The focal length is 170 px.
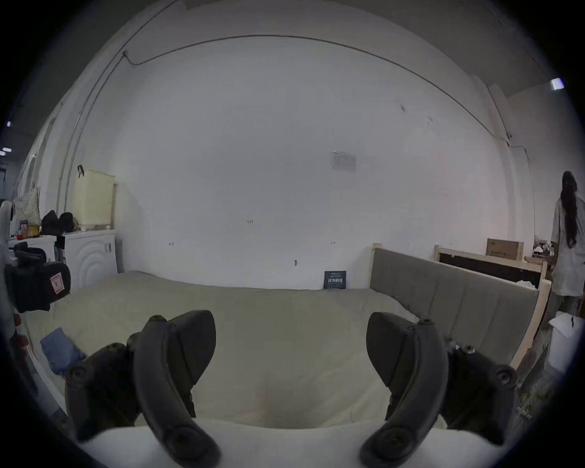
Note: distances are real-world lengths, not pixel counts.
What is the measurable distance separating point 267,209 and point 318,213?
370 mm

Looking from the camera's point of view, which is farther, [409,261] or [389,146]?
[389,146]

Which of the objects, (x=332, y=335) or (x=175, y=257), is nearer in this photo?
(x=332, y=335)

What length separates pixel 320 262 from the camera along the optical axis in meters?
1.25

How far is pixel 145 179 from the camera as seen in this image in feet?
3.57

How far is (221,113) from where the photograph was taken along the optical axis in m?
1.13

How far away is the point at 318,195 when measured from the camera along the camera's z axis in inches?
48.47

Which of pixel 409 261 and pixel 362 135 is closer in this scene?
pixel 409 261

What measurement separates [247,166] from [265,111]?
0.51 metres

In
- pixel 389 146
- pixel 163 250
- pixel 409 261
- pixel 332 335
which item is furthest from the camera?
pixel 389 146

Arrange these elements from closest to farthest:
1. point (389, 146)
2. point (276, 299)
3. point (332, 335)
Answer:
point (332, 335)
point (276, 299)
point (389, 146)

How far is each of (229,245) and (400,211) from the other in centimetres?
141.0

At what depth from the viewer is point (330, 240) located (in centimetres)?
125.4

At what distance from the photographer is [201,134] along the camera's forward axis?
112.4cm

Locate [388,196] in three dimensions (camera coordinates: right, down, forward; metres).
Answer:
(0.805, -0.315, 1.283)

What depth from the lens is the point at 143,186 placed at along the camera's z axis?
3.574 feet

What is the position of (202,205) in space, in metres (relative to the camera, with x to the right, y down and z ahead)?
(-0.664, -0.211, 1.157)

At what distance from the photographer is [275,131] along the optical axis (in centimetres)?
117.9

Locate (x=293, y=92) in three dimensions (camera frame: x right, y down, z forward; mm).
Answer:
(11, -1235, 1173)

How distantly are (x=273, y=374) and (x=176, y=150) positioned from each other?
1.59m

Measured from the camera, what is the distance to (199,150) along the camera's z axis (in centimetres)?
113.1

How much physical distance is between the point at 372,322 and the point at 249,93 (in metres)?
1.70

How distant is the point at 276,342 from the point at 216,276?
0.80m
